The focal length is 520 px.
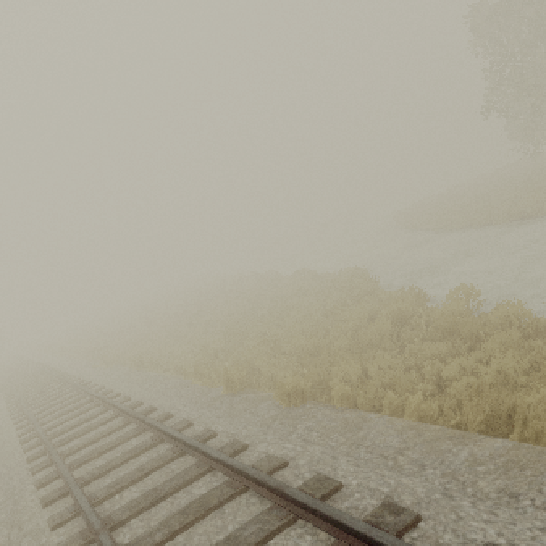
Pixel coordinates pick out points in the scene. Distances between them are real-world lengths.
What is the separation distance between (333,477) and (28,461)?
23.5 ft

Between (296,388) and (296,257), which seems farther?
(296,257)

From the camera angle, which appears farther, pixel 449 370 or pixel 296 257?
pixel 296 257

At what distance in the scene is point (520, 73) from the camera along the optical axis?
75.8 feet

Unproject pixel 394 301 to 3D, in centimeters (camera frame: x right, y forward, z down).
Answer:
(264, 1137, 68)

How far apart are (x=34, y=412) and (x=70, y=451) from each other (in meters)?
5.98

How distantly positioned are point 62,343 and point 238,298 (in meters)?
21.9

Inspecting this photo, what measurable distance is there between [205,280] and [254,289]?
2517 centimetres

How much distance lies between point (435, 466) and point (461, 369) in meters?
2.93

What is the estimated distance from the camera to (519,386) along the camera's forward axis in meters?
6.21

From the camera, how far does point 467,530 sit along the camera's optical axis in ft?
11.6

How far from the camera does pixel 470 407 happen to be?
565 cm

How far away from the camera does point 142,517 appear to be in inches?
218

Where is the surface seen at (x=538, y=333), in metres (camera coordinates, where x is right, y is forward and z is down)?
(4.16, 8.21, 1.00)

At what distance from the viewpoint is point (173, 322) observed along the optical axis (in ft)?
86.5

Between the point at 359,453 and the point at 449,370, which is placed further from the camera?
the point at 449,370

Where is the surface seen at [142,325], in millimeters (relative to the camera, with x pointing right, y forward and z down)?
(-7841, 30660, 3274)

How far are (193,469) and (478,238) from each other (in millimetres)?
16471

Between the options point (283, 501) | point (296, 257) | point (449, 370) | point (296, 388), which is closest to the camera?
point (283, 501)

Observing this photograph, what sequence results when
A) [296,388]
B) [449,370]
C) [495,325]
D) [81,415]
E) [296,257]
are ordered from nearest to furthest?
[449,370]
[296,388]
[495,325]
[81,415]
[296,257]

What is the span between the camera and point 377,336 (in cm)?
1032

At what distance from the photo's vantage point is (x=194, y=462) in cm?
657
